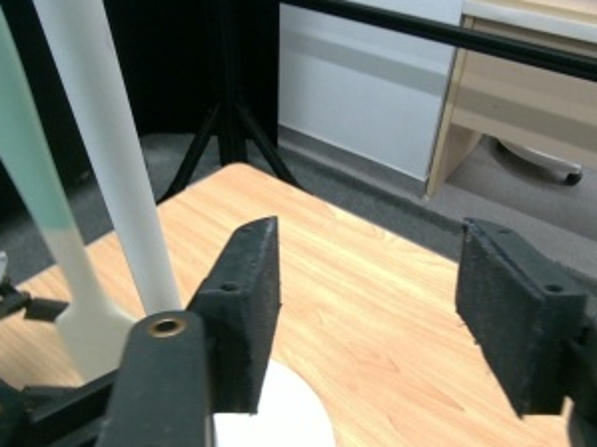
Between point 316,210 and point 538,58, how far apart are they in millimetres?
658

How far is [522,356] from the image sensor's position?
0.07 metres

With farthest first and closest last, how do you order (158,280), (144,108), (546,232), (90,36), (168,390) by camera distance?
(144,108) → (546,232) → (158,280) → (90,36) → (168,390)

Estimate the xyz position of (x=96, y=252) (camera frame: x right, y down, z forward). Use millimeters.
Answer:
(-258, 37, 578)

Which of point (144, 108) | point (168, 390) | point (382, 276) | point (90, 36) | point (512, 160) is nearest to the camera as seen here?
point (168, 390)

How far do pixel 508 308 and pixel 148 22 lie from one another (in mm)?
1721

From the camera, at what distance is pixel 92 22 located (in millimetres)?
139

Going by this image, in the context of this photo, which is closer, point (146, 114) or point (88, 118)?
point (88, 118)

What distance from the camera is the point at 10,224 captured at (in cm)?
151.8

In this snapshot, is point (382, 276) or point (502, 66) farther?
point (502, 66)

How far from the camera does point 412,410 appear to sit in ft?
1.35

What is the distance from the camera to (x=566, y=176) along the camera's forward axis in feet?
5.91

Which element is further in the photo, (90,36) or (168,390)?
(90,36)

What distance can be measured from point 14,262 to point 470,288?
5.177ft

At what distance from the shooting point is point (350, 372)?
17.41 inches

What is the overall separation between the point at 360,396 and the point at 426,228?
1224mm

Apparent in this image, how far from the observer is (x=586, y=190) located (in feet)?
5.76

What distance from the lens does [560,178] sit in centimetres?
182.3

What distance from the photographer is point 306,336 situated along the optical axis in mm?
477

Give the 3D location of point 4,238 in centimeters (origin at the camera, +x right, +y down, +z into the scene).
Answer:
(-94.1, 4.9, 146.8)

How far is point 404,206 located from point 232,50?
0.84m

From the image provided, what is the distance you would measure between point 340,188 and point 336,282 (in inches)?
48.84

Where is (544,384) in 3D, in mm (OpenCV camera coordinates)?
(42, 28, 71)
